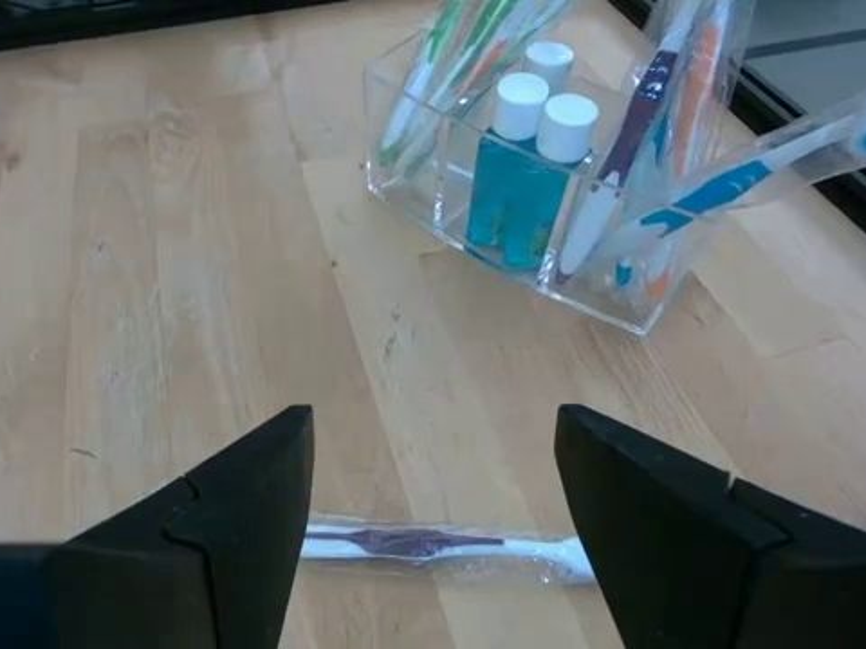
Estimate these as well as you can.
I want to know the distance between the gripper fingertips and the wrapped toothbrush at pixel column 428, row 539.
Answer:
About 0.127 metres
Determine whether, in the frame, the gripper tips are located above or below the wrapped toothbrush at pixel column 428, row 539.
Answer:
Above
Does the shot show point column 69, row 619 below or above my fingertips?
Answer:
Below
